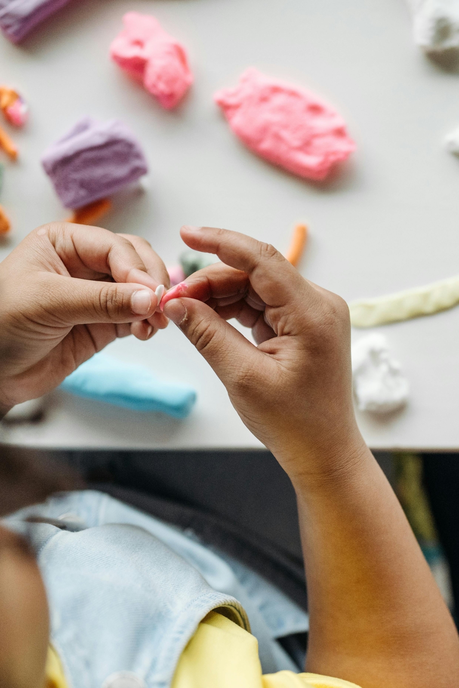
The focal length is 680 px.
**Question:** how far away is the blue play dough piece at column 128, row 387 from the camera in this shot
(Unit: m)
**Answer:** 0.335

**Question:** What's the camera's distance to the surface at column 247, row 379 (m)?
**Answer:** 0.262

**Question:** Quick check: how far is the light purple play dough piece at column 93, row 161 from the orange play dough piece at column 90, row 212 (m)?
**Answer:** 0.027

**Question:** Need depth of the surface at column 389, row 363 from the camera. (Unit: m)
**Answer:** 0.326

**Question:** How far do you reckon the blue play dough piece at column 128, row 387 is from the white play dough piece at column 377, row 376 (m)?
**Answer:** 0.122

